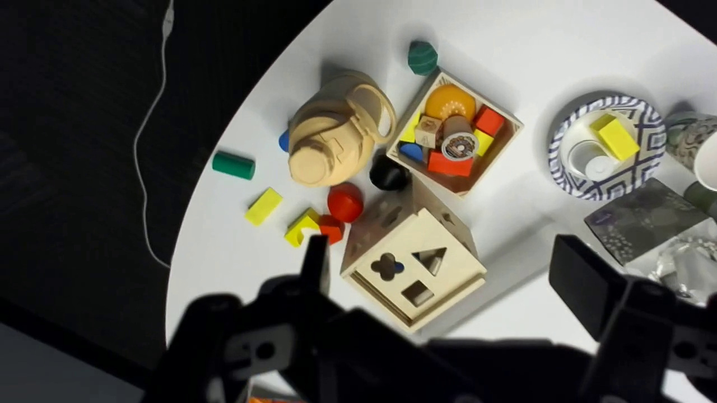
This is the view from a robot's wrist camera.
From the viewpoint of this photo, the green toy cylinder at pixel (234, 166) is 0.639 meters away.
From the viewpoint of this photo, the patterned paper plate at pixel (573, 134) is 0.595 meters away.
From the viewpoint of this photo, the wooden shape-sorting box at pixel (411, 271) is 0.575 meters away.
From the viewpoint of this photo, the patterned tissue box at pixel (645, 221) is 0.571 meters away.
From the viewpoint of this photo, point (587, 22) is 0.535 meters away.
